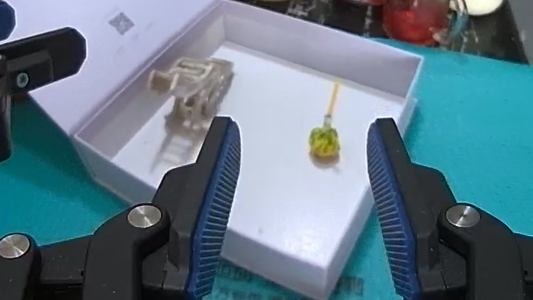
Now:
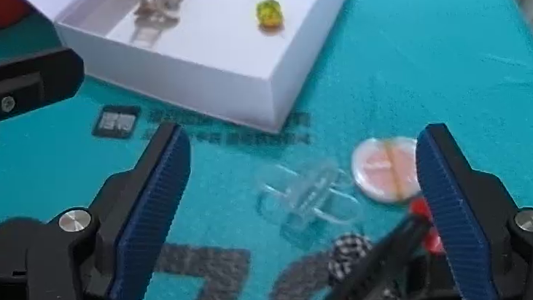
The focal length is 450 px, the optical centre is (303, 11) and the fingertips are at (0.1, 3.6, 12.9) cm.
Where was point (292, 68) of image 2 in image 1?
[346, 218]
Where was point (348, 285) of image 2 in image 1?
out of view
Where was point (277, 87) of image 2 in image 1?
[328, 242]
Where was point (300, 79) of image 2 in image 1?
[354, 233]
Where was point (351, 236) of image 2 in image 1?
out of view
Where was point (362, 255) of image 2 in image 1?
out of view
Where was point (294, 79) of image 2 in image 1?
[348, 233]
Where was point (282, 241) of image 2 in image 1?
out of view
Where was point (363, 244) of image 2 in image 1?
out of view
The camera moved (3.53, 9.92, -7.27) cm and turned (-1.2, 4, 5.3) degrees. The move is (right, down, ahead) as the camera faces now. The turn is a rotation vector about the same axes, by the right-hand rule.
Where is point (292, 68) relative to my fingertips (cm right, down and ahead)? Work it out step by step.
Match in image 1: (346, 218)
Lens distortion: too large to triangulate
Estimated depth ≈ 35.4 cm
Right of the camera = (x - centre x) · depth / focal length = (292 - 303) · 35.4 / 450 = -0.9 cm
Down from the camera = (y - centre y) · depth / focal length = (68 - 11) · 35.4 / 450 = 4.5 cm
Offset = (right, down, depth) - fingertips = (-0.9, 4.5, 35.4) - (0.1, 3.6, 12.9) = (-1.0, 0.9, 22.5) cm
Is that point where the fingertips would close? no
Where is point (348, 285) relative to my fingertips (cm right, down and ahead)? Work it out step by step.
Match in image 1: out of view, so can't triangulate
Estimated depth ≈ 20.8 cm
Right of the camera ≈ 2.4 cm
Down from the camera ≈ 14.7 cm
Offset = (right, down, depth) - fingertips = (2.4, 14.7, 20.8) - (0.1, 3.6, 12.9) = (2.3, 11.1, 7.9) cm
Is that point where the fingertips would close? no
